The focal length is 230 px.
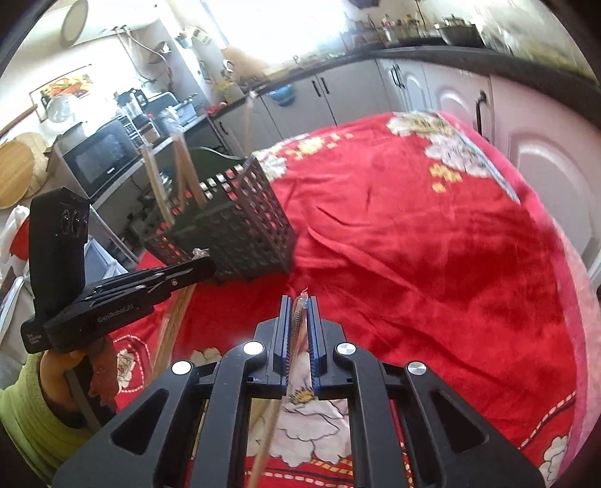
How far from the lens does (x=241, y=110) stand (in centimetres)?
141.9

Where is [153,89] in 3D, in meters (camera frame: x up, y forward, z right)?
(1.314, 1.295, -1.213)

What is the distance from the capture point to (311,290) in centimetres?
22.6

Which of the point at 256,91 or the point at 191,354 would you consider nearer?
the point at 191,354

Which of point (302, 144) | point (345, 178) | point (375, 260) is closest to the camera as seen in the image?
point (375, 260)

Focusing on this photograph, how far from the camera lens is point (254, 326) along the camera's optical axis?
0.227 m

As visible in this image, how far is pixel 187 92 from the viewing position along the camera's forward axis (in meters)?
1.490

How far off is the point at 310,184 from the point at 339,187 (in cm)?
5.7

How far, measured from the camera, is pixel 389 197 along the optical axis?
10.43 inches

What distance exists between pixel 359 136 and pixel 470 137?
0.746ft

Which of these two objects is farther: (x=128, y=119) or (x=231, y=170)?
(x=128, y=119)

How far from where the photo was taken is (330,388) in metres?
0.064

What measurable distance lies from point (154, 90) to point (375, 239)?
2129 millimetres

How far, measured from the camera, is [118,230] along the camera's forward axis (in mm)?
1062

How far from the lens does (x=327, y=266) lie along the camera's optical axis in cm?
22.9

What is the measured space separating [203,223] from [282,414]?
19.4 centimetres

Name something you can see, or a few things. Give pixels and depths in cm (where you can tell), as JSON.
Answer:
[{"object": "flowered red cloth", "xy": [432, 263], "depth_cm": 17.9}, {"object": "microwave", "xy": [101, 158]}]

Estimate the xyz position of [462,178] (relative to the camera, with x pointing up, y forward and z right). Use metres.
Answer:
(0.088, 0.233, 0.211)
